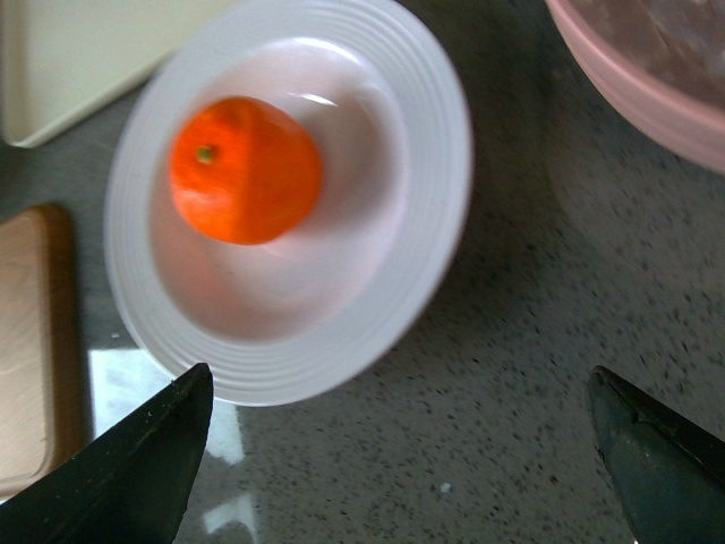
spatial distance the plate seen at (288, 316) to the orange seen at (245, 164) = 0.08 metres
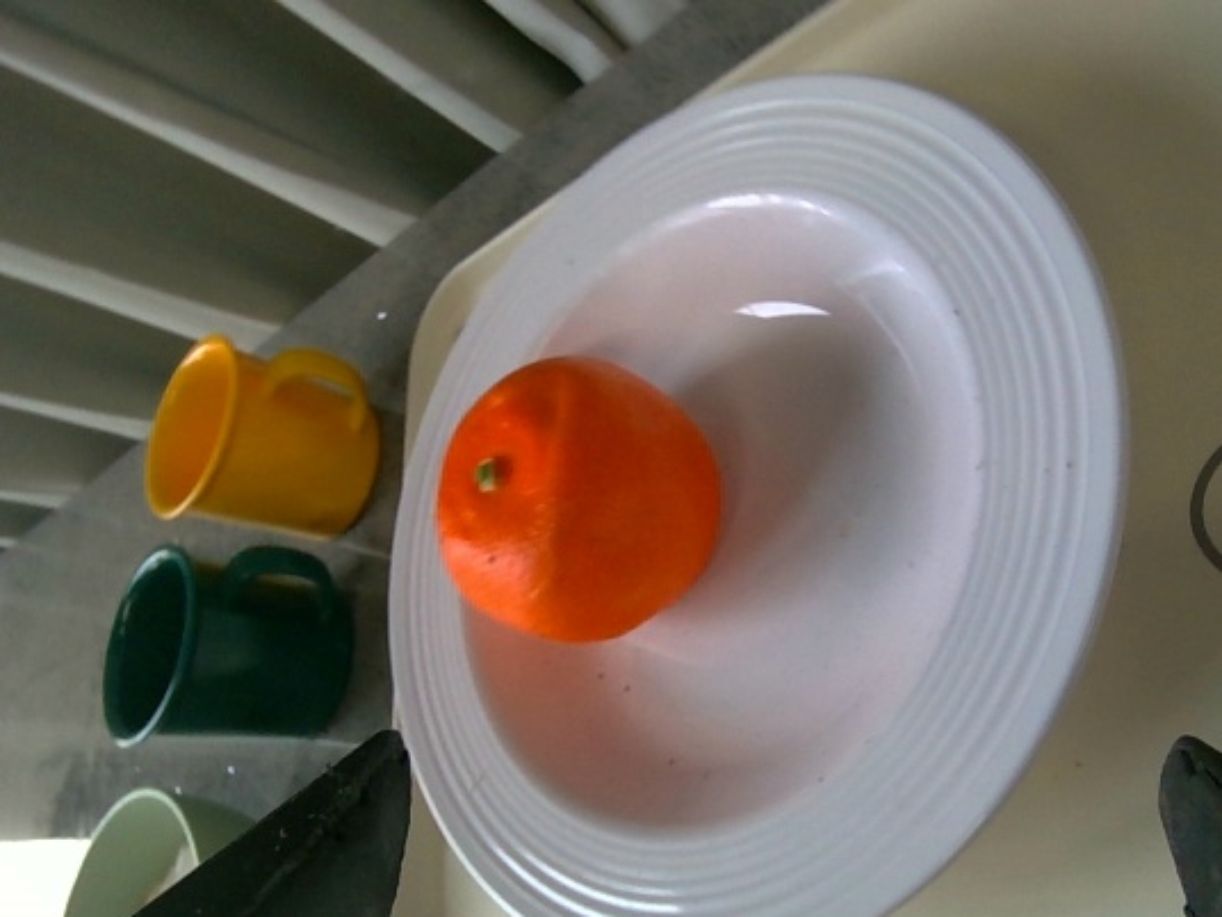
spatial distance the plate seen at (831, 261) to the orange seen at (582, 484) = 0.09 metres
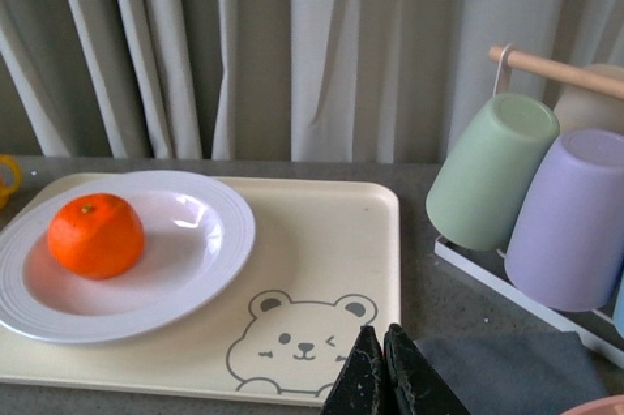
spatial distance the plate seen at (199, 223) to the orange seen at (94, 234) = 0.10 metres
